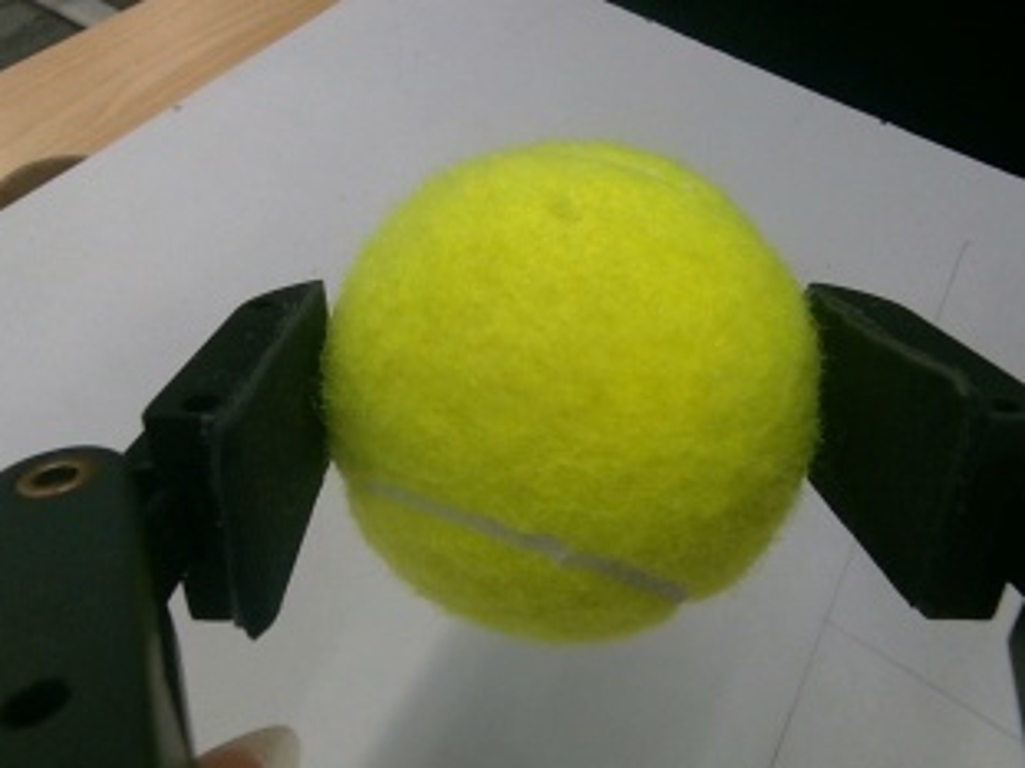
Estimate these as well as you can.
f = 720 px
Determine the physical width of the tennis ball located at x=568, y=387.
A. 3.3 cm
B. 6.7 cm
B
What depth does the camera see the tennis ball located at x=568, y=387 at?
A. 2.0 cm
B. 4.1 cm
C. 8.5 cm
C
